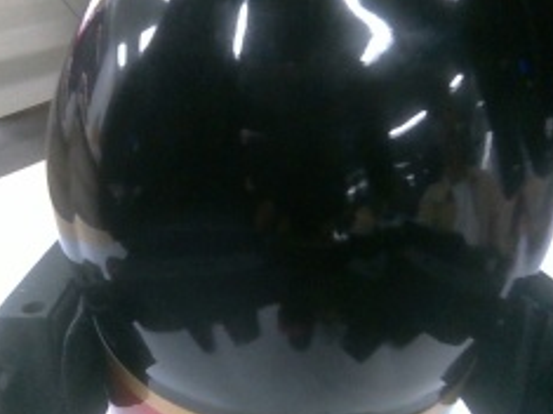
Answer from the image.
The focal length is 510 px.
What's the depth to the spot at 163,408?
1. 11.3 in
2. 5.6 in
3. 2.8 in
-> 3.
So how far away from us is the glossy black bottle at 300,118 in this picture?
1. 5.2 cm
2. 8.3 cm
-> 1.
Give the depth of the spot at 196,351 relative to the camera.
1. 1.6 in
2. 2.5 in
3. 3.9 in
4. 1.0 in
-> 2.
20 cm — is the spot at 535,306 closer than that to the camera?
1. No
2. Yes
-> 2.
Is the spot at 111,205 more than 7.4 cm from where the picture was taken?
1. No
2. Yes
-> 1.
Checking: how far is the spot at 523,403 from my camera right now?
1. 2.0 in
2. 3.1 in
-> 2.
